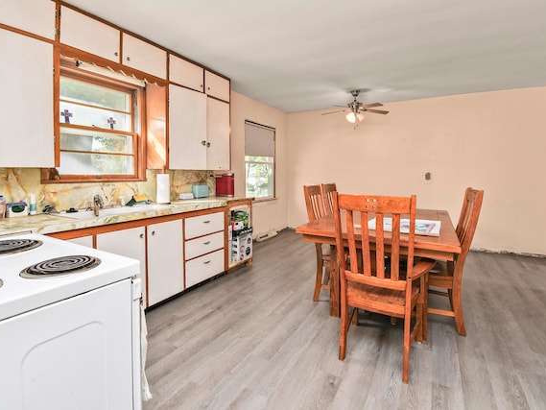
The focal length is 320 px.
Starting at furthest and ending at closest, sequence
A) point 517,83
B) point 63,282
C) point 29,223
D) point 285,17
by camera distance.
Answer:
point 517,83
point 285,17
point 29,223
point 63,282

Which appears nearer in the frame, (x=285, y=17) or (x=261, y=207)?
(x=285, y=17)

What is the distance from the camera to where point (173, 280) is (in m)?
2.92

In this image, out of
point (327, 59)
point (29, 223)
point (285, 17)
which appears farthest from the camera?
point (327, 59)

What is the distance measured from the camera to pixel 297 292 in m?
3.18

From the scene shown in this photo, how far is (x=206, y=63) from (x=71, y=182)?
1.92 meters

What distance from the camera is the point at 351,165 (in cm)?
585

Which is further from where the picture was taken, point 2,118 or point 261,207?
point 261,207

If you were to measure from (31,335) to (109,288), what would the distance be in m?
0.24

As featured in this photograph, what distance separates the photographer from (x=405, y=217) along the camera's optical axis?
2895 millimetres

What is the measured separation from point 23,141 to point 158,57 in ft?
4.89

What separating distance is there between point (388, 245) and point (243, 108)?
143 inches

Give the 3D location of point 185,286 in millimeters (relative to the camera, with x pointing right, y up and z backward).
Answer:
(-836, -780, -3067)

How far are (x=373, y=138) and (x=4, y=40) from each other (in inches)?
196

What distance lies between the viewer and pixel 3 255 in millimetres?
1238

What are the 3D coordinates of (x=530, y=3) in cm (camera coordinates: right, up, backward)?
(185, 145, -235)

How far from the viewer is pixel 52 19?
2203mm

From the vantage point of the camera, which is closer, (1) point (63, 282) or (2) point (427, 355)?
(1) point (63, 282)

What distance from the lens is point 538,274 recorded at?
3.83 meters

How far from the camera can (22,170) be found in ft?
7.67

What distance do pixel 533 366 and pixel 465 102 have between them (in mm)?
4059

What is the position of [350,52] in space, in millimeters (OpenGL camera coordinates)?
(785, 1543, -3269)

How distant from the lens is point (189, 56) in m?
3.35
